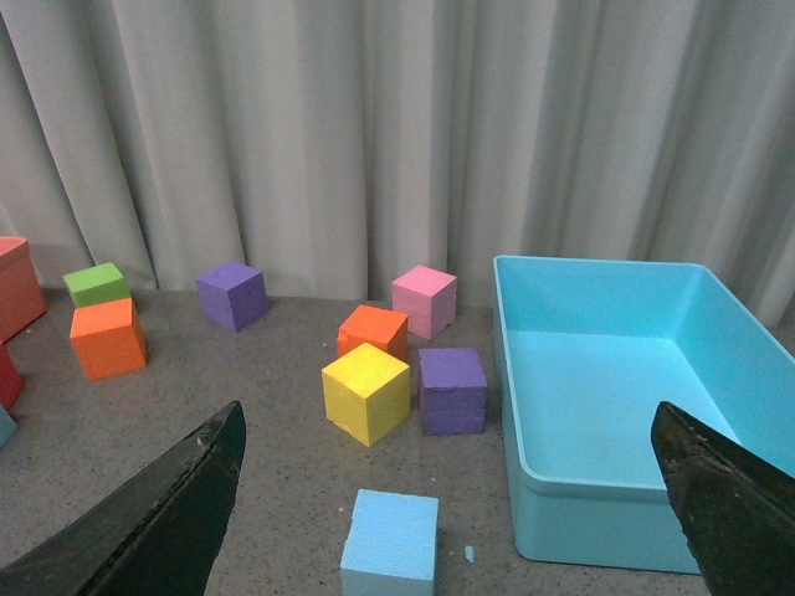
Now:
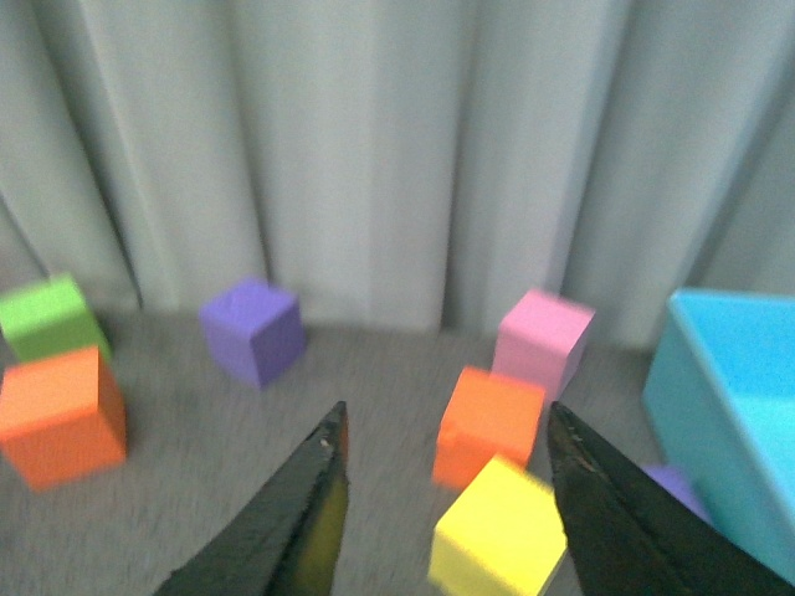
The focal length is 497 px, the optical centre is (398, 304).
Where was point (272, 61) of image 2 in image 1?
[246, 121]
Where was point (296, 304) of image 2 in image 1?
[261, 275]
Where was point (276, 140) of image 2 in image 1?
[249, 169]
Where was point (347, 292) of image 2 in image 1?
[299, 272]
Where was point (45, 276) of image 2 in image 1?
[93, 265]
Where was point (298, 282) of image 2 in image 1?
[266, 266]
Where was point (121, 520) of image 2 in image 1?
[142, 395]
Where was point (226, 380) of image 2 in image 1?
[213, 327]
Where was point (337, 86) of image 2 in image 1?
[284, 134]
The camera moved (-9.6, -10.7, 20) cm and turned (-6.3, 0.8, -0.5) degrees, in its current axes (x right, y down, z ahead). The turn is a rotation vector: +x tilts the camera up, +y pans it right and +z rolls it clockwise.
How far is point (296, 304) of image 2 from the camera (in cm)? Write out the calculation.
In image 1: (261, 275)
Lens distortion: small
Without the rotation = (261, 275) rotated by (6.3, -0.8, 0.5) degrees = (252, 218)
Parallax in y = 218 - 304 = -86 px
Pixels from centre = 218 - 304 = -86 px
Depth = (focal length * move down - pixels from centre * move ahead) / parallax = (497 * (-10.7) - (-86) * 20) / (-86) = (-5317.9 - (-1720)) / (-86) = -3597.9 / (-86) = 41.8 cm
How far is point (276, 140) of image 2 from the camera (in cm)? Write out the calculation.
In image 1: (249, 169)
Lens distortion: small
Without the rotation = (249, 169) rotated by (6.3, -0.8, 0.5) degrees = (237, 106)
Parallax in x = 237 - 276 = -39 px
Pixels from centre = 237 - 398 = -161 px
Depth = (focal length * move right - pixels from centre * move ahead) / parallax = (497 * (-9.6) - (-161) * 20) / (-39) = (-4771.2 - (-3220)) / (-39) = -1551.2 / (-39) = 39.8 cm
